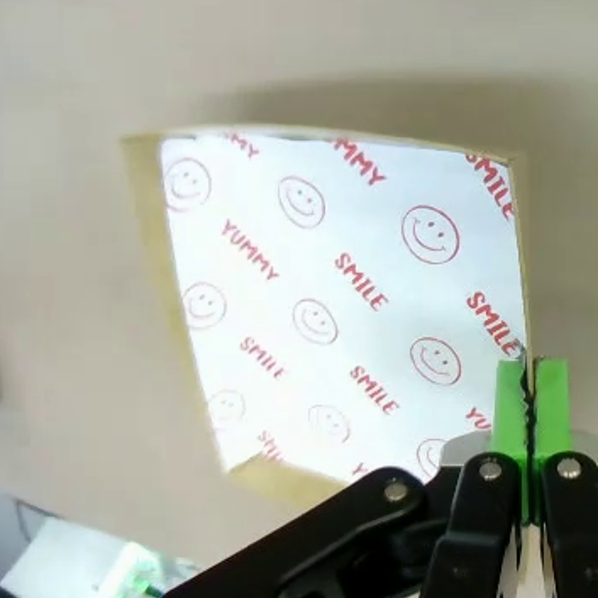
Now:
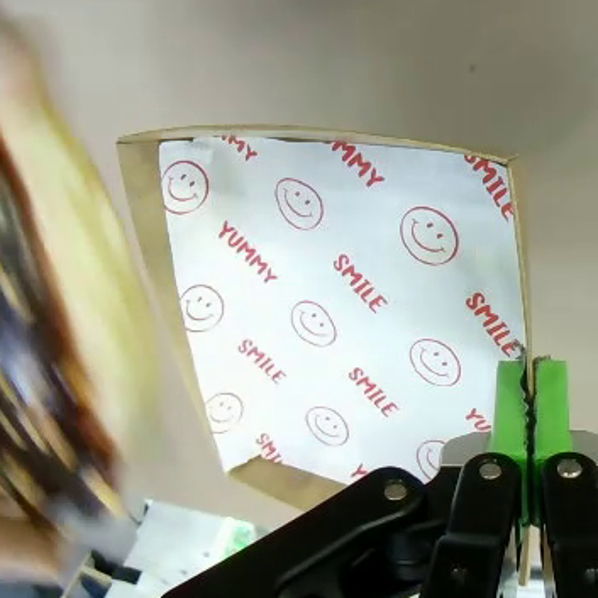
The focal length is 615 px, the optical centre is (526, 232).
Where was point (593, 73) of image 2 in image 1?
out of view
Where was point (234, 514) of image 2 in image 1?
[101, 522]
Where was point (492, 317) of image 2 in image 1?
moved
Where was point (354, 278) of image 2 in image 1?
moved
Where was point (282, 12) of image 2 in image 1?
out of view
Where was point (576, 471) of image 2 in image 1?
on the gripper
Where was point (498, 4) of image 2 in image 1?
out of view
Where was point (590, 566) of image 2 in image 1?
on the gripper
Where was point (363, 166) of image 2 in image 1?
moved
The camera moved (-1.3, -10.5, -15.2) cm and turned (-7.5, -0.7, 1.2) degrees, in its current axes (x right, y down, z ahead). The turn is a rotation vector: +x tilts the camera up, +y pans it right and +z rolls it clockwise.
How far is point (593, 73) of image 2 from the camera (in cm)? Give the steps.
Match in image 1: out of view, so can't triangulate
Depth ≈ 29.7 cm
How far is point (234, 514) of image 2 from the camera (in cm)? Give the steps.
Match in image 1: (101, 522)
Lens distortion: too large to triangulate
Depth ≈ 51.3 cm
